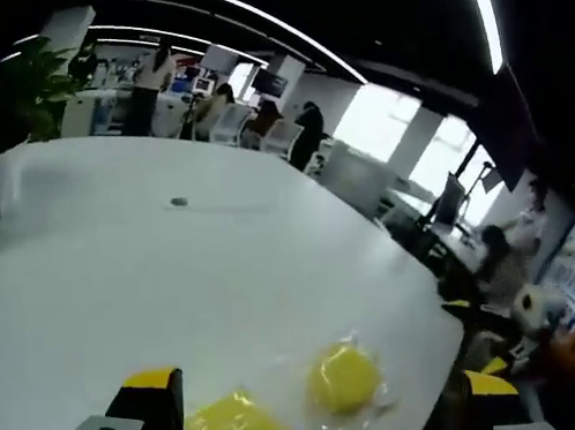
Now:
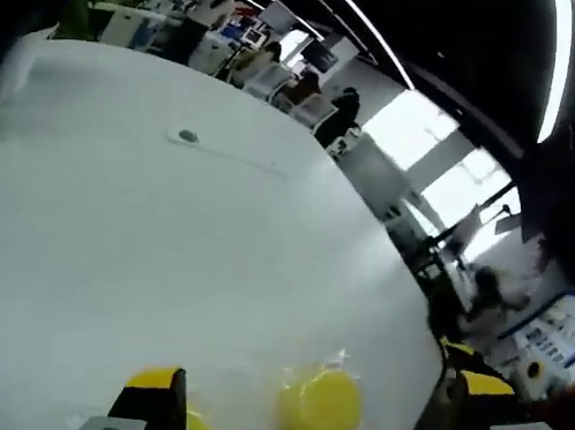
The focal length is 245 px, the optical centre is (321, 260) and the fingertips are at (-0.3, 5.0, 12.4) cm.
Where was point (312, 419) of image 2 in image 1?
[337, 390]
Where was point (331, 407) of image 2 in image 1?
[352, 377]
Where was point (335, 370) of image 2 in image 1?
[349, 347]
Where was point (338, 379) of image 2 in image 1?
[354, 353]
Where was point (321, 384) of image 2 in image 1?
[339, 360]
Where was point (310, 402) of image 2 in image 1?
[332, 377]
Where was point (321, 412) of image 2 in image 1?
[344, 382]
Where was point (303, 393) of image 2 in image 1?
[323, 370]
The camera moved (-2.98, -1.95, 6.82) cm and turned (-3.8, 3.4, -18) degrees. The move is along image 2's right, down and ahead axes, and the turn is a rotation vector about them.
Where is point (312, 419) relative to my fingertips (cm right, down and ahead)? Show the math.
Match in image 1: (337, 390)
Lens distortion: too large to triangulate
Depth by eye ≈ 17.5 cm
Right of the camera ≈ -0.8 cm
Down from the camera ≈ 13.4 cm
Offset = (right, down, depth) - fingertips = (-0.8, 13.4, 17.5) - (-0.3, 5.0, 12.4) = (-0.5, 8.4, 5.1) cm
Between the fingers? no
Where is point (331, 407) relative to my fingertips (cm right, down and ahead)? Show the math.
Match in image 1: (352, 377)
Lens distortion: too large to triangulate
Depth by eye ≈ 19.1 cm
Right of the camera ≈ 1.0 cm
Down from the camera ≈ 13.2 cm
Offset = (right, down, depth) - fingertips = (1.0, 13.2, 19.1) - (-0.3, 5.0, 12.4) = (1.3, 8.2, 6.7) cm
Between the fingers? no
